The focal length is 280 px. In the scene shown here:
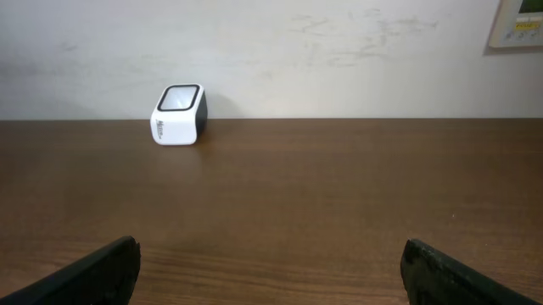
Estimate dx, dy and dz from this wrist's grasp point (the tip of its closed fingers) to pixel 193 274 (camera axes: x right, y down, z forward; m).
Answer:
(-0.078, 0.093, 0.192)

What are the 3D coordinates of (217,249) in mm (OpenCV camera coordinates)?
(-59, 112, 314)

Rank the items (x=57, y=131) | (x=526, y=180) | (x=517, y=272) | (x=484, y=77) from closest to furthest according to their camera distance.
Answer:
(x=517, y=272), (x=526, y=180), (x=484, y=77), (x=57, y=131)

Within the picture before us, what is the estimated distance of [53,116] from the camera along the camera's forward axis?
722 millimetres

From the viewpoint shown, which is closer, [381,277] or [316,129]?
[381,277]

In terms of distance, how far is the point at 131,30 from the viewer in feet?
1.916

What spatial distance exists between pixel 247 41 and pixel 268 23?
0.057 meters

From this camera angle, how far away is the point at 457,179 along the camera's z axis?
39.8cm

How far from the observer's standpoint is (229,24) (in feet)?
1.810

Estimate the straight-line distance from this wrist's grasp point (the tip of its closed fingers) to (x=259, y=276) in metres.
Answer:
0.207

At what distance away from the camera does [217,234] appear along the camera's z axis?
0.333 meters

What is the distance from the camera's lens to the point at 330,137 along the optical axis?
0.534 metres

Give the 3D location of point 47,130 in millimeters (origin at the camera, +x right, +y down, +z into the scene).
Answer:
(-538, -52, 663)

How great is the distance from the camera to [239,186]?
41.6 centimetres

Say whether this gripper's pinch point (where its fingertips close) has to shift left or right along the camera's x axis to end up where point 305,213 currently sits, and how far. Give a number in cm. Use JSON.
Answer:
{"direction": "right", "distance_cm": 4.7}

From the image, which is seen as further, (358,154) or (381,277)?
(358,154)

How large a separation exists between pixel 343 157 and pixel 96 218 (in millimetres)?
384

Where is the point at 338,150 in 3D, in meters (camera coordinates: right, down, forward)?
(0.125, -0.002, 0.493)

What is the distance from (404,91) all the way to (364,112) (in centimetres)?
8.9

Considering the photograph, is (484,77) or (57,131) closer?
(484,77)

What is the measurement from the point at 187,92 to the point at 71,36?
0.307 m

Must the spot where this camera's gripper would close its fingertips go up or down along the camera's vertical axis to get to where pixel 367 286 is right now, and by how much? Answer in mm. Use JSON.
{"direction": "down", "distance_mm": 95}

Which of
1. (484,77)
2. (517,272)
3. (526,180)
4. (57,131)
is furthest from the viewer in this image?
(57,131)

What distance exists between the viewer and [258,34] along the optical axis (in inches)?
21.79

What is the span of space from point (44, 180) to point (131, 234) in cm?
24.8

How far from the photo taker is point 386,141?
50.7cm

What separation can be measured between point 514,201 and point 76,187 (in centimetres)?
63.1
